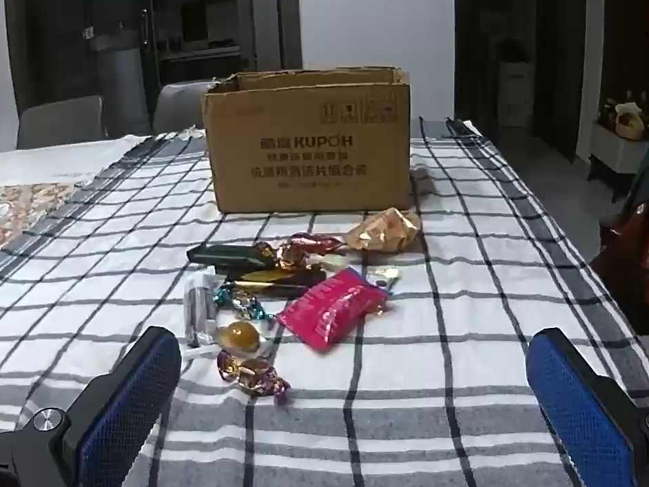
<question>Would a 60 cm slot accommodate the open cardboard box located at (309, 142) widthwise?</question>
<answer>yes</answer>
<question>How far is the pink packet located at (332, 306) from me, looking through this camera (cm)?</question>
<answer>about 30.6 cm</answer>
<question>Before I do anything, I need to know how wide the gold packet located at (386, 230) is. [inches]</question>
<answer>about 1.6 in</answer>
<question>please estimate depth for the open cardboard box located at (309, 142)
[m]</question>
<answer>about 0.461 m</answer>
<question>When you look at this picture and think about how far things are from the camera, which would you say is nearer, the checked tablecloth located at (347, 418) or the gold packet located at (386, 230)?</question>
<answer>the checked tablecloth</answer>
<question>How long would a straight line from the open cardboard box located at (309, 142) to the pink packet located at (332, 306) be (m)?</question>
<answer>about 0.213 m</answer>
